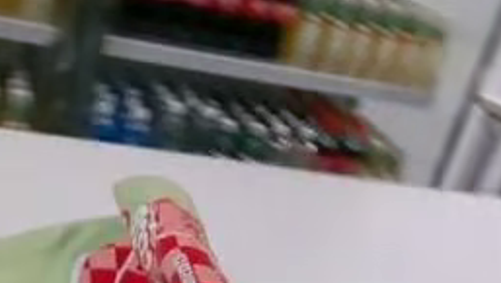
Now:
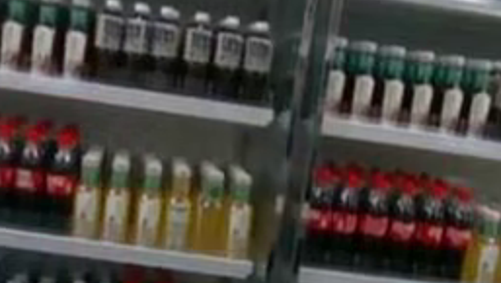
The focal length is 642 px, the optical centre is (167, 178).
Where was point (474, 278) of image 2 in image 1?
[290, 57]
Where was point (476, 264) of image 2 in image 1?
[295, 43]
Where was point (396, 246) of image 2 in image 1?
[217, 19]
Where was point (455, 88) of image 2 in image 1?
out of view
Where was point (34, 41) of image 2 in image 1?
out of view
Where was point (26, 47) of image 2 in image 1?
out of view
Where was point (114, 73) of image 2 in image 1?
out of view
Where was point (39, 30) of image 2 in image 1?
out of view
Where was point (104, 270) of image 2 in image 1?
out of view
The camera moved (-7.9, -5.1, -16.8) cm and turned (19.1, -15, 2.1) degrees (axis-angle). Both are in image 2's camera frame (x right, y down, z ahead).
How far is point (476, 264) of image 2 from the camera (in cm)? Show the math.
Match in image 1: (295, 43)
Lens distortion: small
With the camera's turn undone = (295, 43) rotated by (-19.1, 15, -2.1) degrees = (480, 250)
Parallax in y = 250 - 264 = -14 px
Pixels from centre = 250 - 178 = 72 px
Depth = (focal length * move down - pixels from centre * move ahead) / parallax = (642 * (-5.1) - 72 * (-16.8)) / (-14) = (-3274.2 - (-1209.6)) / (-14) = -2064.6 / (-14) = 147.5 cm
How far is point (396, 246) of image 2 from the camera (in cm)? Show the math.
Match in image 1: (217, 19)
Lens distortion: small
With the camera's turn undone = (217, 19) rotated by (-19.1, 15, -2.1) degrees = (389, 230)
Parallax in y = 230 - 246 = -16 px
Pixels from centre = 230 - 178 = 52 px
Depth = (focal length * move down - pixels from centre * move ahead) / parallax = (642 * (-5.1) - 52 * (-16.8)) / (-16) = (-3274.2 - (-873.6)) / (-16) = -2400.6 / (-16) = 150.0 cm
